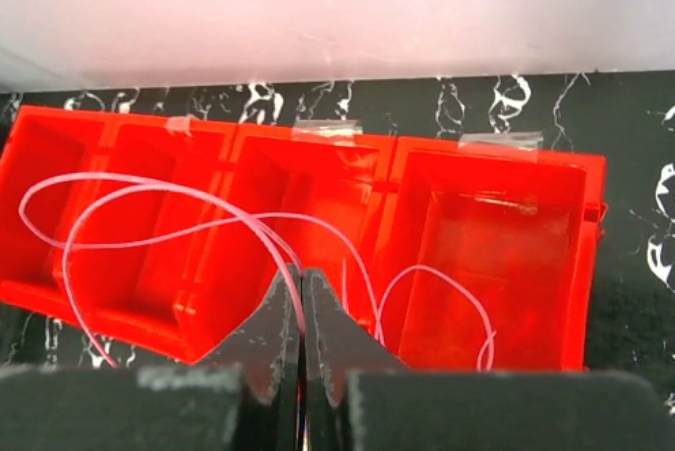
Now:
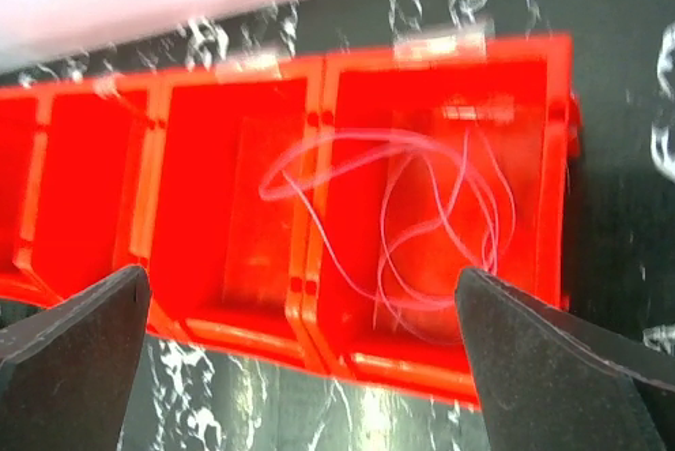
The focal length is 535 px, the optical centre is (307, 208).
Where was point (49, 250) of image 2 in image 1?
[88, 265]
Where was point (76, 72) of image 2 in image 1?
[124, 105]
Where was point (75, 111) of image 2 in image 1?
[138, 140]
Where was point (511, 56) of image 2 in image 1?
[557, 163]
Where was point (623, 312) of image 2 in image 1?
hidden
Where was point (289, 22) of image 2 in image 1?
[343, 99]
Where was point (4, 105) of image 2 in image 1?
[66, 123]
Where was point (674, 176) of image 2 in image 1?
[664, 278]
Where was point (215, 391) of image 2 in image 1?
hidden
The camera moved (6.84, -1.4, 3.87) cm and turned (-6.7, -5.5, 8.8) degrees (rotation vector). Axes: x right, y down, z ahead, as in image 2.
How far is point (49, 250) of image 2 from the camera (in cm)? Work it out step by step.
Same point in image 1: (88, 265)
Lens distortion: small
With the camera's turn undone = (88, 265) rotated by (6.7, 5.5, -8.8) degrees = (153, 229)
Disparity in x = 153 − 49 = 104 px
Pixels from centre = 153 − 307 = -154 px
Depth = (focal length × move right − pixels from centre × move ahead) / disparity = (535 × 6.84 − (-154) × 3.87) / 104 = (3659.4 − (-595.98)) / 104 = 4255.38 / 104 = 40.9 cm
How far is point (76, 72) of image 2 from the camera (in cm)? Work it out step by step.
Same point in image 1: (124, 105)
Lens distortion: small
With the camera's turn undone = (124, 105) rotated by (6.7, 5.5, -8.8) degrees = (157, 68)
Disparity in x = 157 − 76 = 81 px
Pixels from centre = 157 − 307 = -150 px
Depth = (focal length × move right − pixels from centre × move ahead) / disparity = (535 × 6.84 − (-150) × 3.87) / 81 = (3659.4 − (-580.5)) / 81 = 4239.9 / 81 = 52.3 cm
